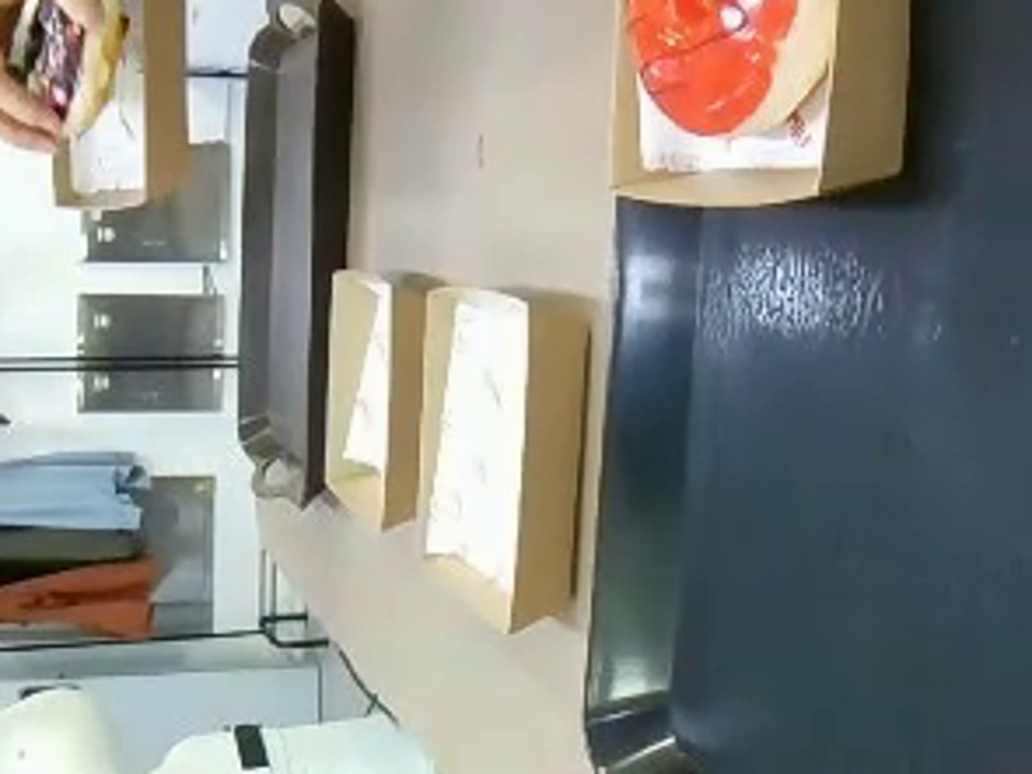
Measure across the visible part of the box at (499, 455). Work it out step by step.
True size ≈ 15.1 cm
Endpoints: (488, 620), (510, 295)
Size in the image = √((510 - 488)² + (620 - 295)²) = 326 px
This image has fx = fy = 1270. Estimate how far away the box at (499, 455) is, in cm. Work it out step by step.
Depth = focal length · true size / size in the image = 1270 · 15.1 / 326 = 58.8 cm
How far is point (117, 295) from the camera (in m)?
4.617
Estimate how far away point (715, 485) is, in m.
0.428
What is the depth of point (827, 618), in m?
0.367
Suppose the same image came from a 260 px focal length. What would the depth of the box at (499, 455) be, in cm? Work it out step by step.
Depth = focal length · true size / size in the image = 260 · 15.1 / 326 = 12.0 cm
